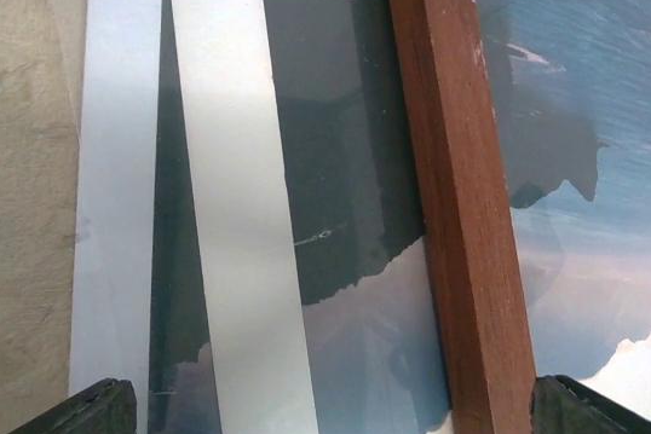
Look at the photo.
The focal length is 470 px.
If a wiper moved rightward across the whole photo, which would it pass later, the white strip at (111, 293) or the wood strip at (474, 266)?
the wood strip

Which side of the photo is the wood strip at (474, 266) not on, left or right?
left

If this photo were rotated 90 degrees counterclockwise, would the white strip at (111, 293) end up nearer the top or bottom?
bottom

